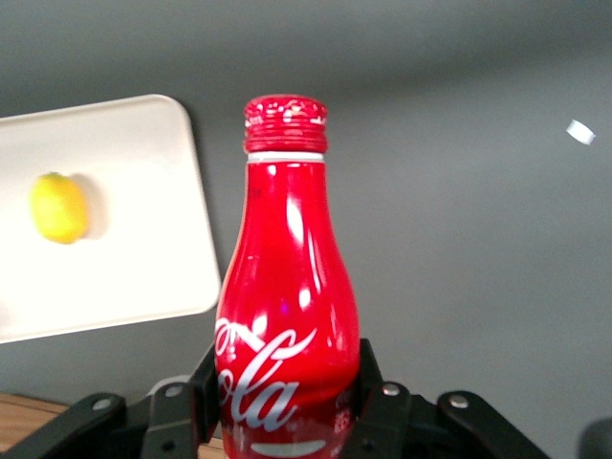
* **depth reading for pixel column 38, row 365:** 47.4 cm
* **pixel column 599, row 127 distance from lens:** 45.2 cm
* **Distance (pixel column 528, row 367, pixel column 215, row 290):** 42.7 cm
